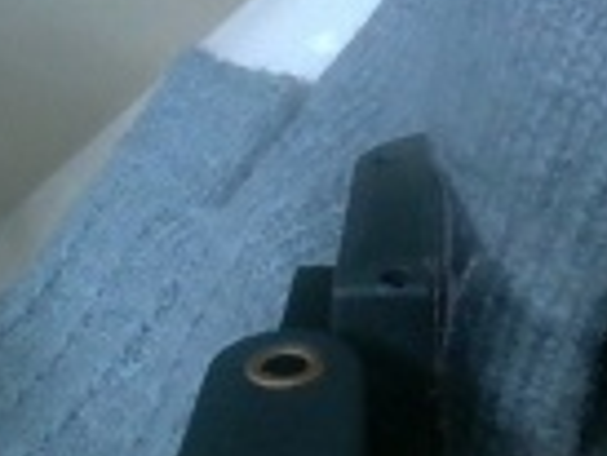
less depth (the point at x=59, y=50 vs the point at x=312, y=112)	point at x=312, y=112
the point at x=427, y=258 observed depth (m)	0.081
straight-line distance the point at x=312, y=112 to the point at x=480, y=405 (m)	0.060
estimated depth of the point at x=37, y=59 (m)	0.321
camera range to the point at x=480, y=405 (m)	0.087
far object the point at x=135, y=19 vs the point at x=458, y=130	point at x=135, y=19
